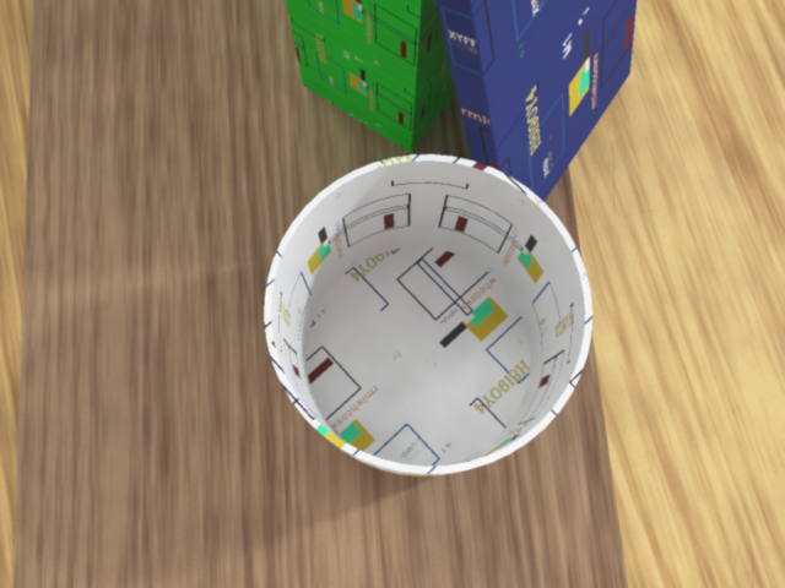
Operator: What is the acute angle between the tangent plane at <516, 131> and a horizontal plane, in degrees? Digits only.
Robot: 75
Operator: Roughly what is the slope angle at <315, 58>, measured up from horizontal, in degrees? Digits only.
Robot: 90
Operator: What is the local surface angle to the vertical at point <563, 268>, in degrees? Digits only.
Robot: 0
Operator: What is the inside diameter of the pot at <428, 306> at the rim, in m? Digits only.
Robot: 0.106
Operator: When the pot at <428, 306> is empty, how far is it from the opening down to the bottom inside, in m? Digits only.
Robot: 0.094
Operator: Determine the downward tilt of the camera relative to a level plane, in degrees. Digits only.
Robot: 76
